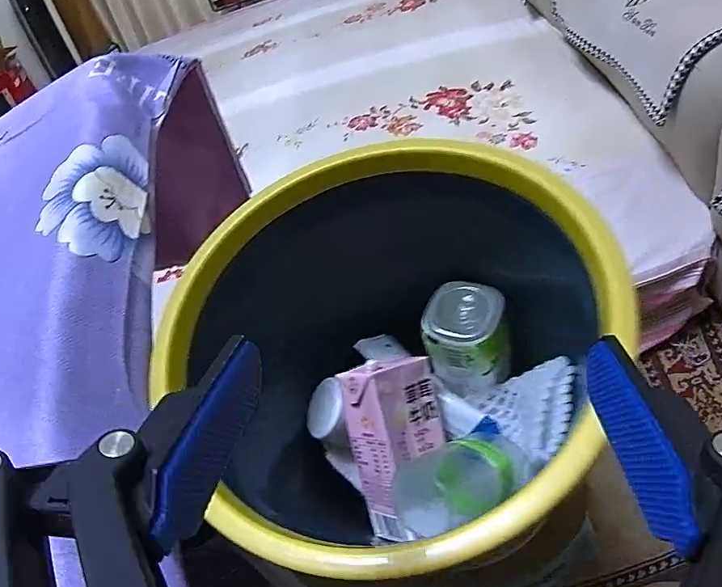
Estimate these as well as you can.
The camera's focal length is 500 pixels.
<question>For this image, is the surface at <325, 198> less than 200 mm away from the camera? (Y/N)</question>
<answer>N</answer>
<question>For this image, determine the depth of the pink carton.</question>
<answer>The distance between the camera and the pink carton comes out to 294 mm.</answer>
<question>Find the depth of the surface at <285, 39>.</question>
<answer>The surface at <285, 39> is at a depth of 1622 mm.</answer>
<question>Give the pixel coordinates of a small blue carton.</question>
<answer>I can't tell, because I don't see any small blue carton.</answer>
